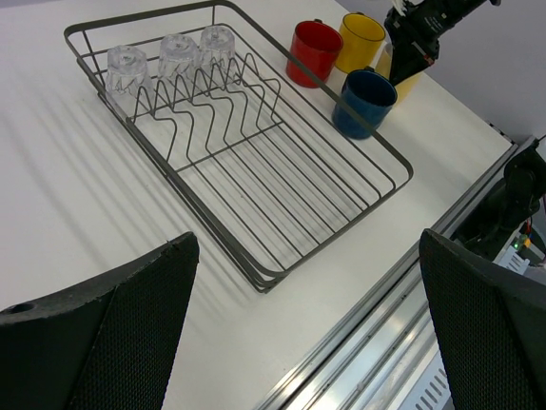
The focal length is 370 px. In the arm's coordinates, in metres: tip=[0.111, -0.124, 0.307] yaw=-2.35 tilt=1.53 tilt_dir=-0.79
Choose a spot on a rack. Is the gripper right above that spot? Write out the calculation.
Rack: at (248, 146)
Spot straight below the gripper: (225, 381)
Offset right in the picture ≈ -0.007 m (as if seen from straight overhead; perspective puts the point's pixel right of the landing spot)
Offset up in the picture ≈ 0.322 m
Picture right, in the arm's axes = (cos(yaw), sin(yaw)) = (cos(-2.35), sin(-2.35)) = (-0.703, -0.711)
Picture up, in the arm's axes = (-sin(yaw), cos(yaw)) = (0.711, -0.703)
Move = offset right × picture right + offset up × picture up = -0.007 × (-0.703, -0.711) + 0.322 × (0.711, -0.703) = (0.234, -0.221) m
New position = tip + move = (0.111, -0.124) + (0.234, -0.221) = (0.345, -0.345) m
Distance to move = √(0.234² + (-0.221)²) = 0.322 m
Lined up (within 0.02 m)? 0.322 ≥ 0.02, so no
